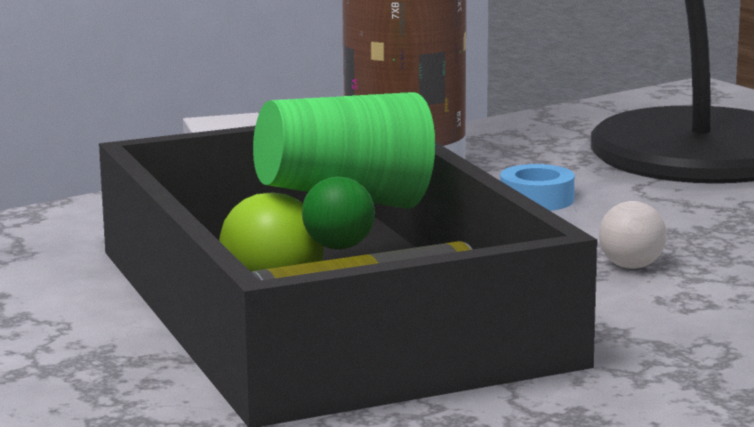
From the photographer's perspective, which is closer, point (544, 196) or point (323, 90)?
point (544, 196)

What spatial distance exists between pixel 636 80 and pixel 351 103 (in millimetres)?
3954

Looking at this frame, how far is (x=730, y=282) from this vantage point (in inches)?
44.46

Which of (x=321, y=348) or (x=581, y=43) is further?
(x=581, y=43)

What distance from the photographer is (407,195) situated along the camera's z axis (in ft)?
3.582

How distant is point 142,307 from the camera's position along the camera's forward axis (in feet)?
3.602

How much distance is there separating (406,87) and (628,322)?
0.915 ft

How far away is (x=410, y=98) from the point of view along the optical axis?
109.7cm

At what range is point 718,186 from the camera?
132.2 centimetres

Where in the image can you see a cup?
(348, 144)

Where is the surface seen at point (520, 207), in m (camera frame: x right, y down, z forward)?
(0.082, -0.003, 1.034)

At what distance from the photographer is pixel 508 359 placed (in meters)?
0.978

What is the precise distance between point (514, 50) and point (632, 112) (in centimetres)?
389.5

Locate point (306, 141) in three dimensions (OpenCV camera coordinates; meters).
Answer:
(-0.041, -0.042, 1.058)

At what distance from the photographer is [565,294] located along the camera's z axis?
98.0 cm

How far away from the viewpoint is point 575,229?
99.4cm

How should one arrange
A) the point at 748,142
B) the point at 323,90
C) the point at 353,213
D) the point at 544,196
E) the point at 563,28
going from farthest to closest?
the point at 563,28, the point at 323,90, the point at 748,142, the point at 544,196, the point at 353,213

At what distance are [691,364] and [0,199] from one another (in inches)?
32.84
